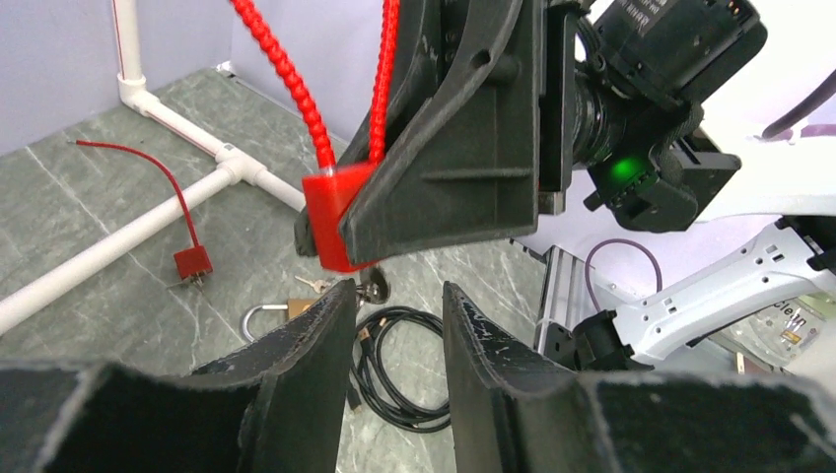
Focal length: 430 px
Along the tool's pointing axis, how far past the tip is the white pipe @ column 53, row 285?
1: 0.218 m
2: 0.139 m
2
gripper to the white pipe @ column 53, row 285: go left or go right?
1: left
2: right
1
